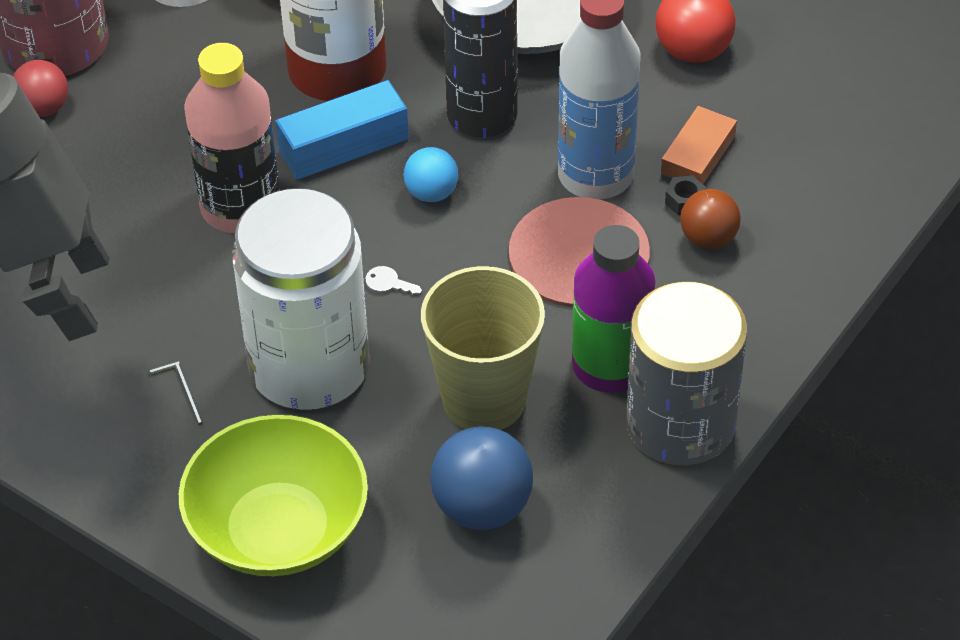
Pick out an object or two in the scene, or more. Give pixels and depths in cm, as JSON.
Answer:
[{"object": "can", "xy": [685, 373], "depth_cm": 152.7}, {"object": "block", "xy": [342, 129], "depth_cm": 175.9}]

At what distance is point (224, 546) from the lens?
1.561 m

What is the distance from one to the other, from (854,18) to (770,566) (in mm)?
693

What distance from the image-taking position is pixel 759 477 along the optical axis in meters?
2.445

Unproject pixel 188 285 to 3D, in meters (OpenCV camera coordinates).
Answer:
(-0.207, -0.025, 1.713)

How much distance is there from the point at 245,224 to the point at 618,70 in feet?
0.954

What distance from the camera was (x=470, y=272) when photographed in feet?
5.242

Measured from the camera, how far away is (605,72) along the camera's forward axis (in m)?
1.663

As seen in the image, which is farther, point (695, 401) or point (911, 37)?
point (911, 37)

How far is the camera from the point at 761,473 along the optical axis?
2.448m

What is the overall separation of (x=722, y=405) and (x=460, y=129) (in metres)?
0.348

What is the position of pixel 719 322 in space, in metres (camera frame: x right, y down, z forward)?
(0.153, 0.002, 1.545)

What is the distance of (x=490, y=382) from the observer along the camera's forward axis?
5.154 ft

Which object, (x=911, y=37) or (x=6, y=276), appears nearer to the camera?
(x=6, y=276)

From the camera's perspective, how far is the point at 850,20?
187.4cm

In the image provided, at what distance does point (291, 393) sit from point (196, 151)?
0.641 ft

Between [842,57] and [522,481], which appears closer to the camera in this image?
[522,481]

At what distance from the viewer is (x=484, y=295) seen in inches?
63.51
